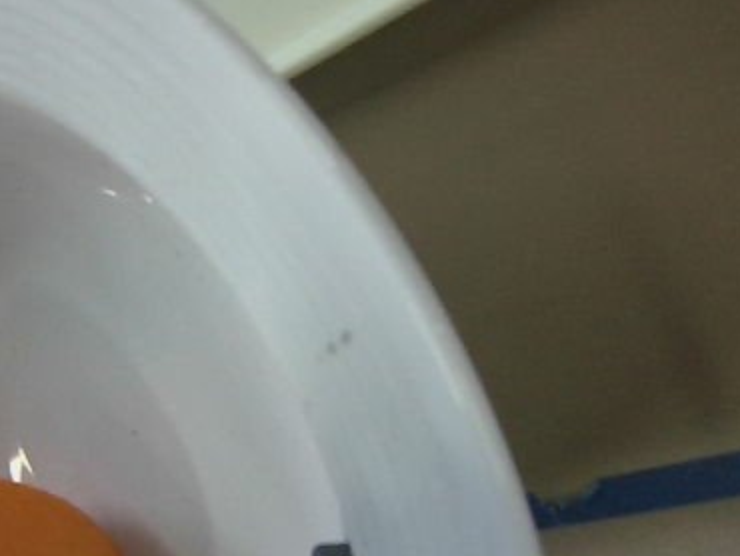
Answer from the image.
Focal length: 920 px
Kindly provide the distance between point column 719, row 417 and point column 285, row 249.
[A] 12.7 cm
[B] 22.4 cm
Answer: [A] 12.7 cm
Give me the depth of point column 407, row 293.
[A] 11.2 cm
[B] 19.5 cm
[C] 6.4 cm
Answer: [A] 11.2 cm
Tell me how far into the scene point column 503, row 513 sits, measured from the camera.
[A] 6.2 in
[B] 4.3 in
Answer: [B] 4.3 in
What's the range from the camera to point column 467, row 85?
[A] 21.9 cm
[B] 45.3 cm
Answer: [A] 21.9 cm
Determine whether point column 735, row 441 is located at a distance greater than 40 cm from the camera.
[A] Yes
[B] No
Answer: [B] No
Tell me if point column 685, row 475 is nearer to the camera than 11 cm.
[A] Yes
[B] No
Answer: [B] No
